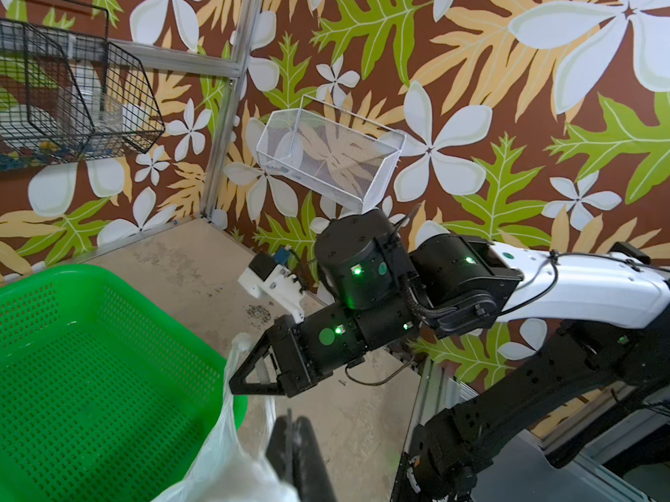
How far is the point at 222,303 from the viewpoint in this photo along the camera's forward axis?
708 millimetres

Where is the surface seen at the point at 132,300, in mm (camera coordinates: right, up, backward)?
(-329, -75, -501)

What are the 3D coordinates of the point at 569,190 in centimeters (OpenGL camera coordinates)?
(40.8, 9.9, -64.1)

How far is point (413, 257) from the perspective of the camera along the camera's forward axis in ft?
1.132

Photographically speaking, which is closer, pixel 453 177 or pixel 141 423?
pixel 141 423

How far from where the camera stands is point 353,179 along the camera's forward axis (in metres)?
0.787

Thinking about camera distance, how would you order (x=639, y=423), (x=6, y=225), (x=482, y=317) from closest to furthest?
(x=482, y=317) → (x=6, y=225) → (x=639, y=423)

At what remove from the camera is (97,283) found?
0.508m

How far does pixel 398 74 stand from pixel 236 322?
1.900ft

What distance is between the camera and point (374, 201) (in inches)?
27.87

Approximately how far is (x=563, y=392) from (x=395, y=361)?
400mm

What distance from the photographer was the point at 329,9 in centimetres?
69.5

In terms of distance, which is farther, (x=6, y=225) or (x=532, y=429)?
(x=532, y=429)

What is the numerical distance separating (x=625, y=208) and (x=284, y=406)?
2.173 feet

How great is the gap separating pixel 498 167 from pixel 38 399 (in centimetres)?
83.3

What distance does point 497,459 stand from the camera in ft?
2.327

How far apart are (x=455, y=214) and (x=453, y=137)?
0.146m

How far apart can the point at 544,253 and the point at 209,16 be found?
0.735 meters

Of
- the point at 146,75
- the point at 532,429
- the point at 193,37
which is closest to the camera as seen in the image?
the point at 146,75

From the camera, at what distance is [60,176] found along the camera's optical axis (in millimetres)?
546

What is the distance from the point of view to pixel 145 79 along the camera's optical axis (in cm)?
60.3

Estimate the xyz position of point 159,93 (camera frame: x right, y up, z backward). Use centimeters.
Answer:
(-36.8, 31.0, -65.5)
